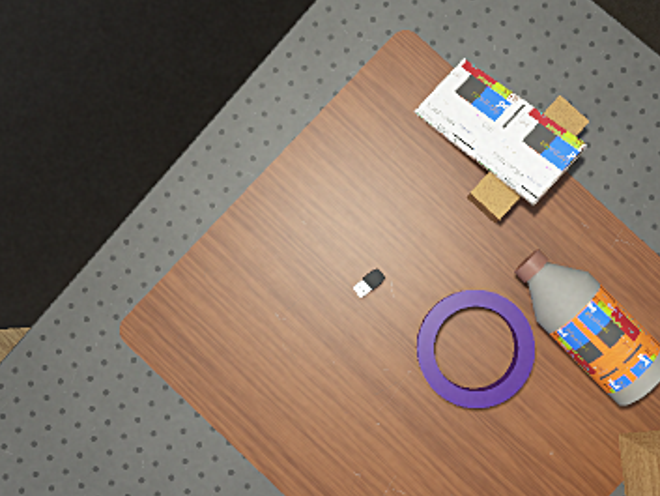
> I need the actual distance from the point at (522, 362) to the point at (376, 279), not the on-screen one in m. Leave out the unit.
0.151
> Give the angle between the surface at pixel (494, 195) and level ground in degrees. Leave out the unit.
1
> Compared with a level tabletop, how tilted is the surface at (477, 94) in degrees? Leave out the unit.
20
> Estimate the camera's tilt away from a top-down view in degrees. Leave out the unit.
6
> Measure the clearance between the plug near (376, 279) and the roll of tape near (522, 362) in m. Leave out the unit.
0.051
